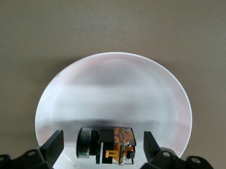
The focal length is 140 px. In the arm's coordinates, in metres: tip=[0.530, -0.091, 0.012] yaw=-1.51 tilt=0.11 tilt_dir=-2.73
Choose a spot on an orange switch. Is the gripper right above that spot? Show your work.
Orange switch: pixel (113, 144)
Where the gripper would land: (104, 134)
Error right in the image: about 0.010 m
Error up in the image: about -0.002 m
Image right, in the arm's axes = (cos(yaw), sin(yaw)) = (cos(-1.51), sin(-1.51)) = (0.061, -0.998)
Image up, in the arm's axes = (-sin(yaw), cos(yaw)) = (0.998, 0.061)
Move = error right * image right + error up * image up = 0.010 * (0.061, -0.998) + (-0.002) * (0.998, 0.061) = (-0.001, -0.010) m
Goal = tip + move = (0.530, -0.091) + (-0.001, -0.010) = (0.529, -0.101) m
Length of the move = sqrt((-0.001)^2 + (-0.010)^2) = 0.010 m
Lined up (within 0.02 m)? 0.010 < 0.02, so yes
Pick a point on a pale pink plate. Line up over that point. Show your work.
Pale pink plate: pixel (113, 87)
Where the gripper would land: (104, 134)
Error right in the image: about 0.011 m
Error up in the image: about 0.054 m
Image right, in the arm's axes = (cos(yaw), sin(yaw)) = (cos(-1.51), sin(-1.51)) = (0.061, -0.998)
Image up, in the arm's axes = (-sin(yaw), cos(yaw)) = (0.998, 0.061)
Move = error right * image right + error up * image up = 0.011 * (0.061, -0.998) + 0.054 * (0.998, 0.061) = (0.055, -0.008) m
Goal = tip + move = (0.530, -0.091) + (0.055, -0.008) = (0.585, -0.099) m
Length of the move = sqrt(0.055^2 + (-0.008)^2) = 0.056 m
Already lined up (within 0.02 m)? 0.056 >= 0.02, so no
